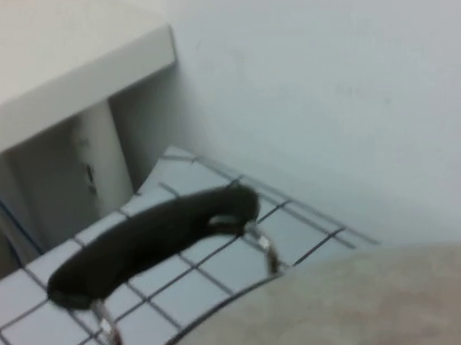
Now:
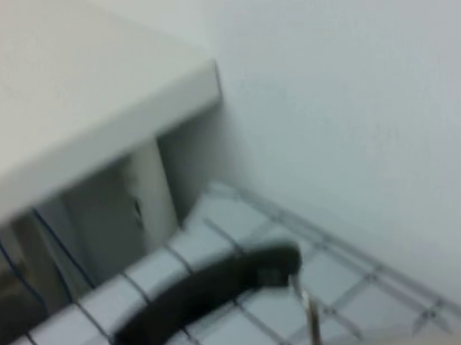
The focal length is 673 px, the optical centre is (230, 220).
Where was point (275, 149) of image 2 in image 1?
[232, 112]
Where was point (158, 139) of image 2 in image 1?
[110, 102]
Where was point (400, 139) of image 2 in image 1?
[358, 98]
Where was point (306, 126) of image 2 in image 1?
[264, 86]
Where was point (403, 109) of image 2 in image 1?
[362, 66]
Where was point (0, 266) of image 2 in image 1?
out of view
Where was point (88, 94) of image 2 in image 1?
[37, 49]
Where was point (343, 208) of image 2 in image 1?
[300, 172]
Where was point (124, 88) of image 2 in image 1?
[75, 44]
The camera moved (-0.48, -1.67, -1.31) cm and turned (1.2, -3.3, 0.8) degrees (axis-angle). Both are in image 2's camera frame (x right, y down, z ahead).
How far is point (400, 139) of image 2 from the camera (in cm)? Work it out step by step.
Same point in image 1: (358, 98)
Lens distortion: small
With the camera's turn undone = (358, 98) rotated by (-1.2, 3.3, -0.8) degrees = (396, 109)
Parallax in y = 109 − 139 = -30 px
Pixels from centre = 109 − 220 = -111 px
Depth = (focal length × move down − pixels from centre × move ahead) / parallax = (673 × (-1.67) − (-111) × (-1.31)) / (-30) = (-1123.91 − 145.41) / (-30) = -1269.32 / (-30) = 42.3 cm
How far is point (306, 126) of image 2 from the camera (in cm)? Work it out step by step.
Same point in image 1: (264, 86)
Lens distortion: small
With the camera's turn undone = (264, 86) rotated by (-1.2, 3.3, -0.8) degrees = (301, 99)
Parallax in y = 99 − 126 = -27 px
Pixels from centre = 99 − 220 = -121 px
Depth = (focal length × move down − pixels from centre × move ahead) / parallax = (673 × (-1.67) − (-121) × (-1.31)) / (-27) = (-1123.91 − 158.51) / (-27) = -1282.42 / (-27) = 47.5 cm
